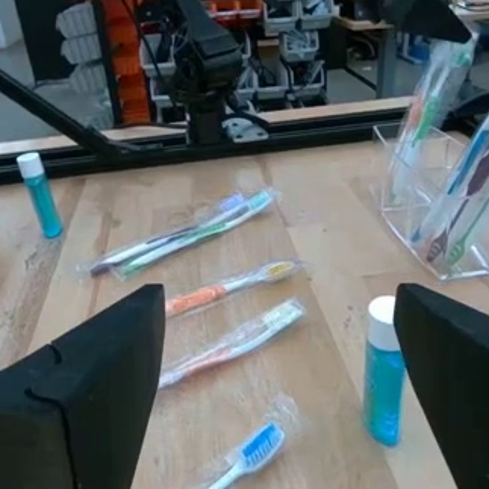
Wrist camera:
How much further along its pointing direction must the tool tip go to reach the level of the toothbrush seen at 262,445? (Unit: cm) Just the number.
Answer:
12.6
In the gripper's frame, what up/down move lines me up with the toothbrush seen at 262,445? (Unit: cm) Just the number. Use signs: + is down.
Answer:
17.0
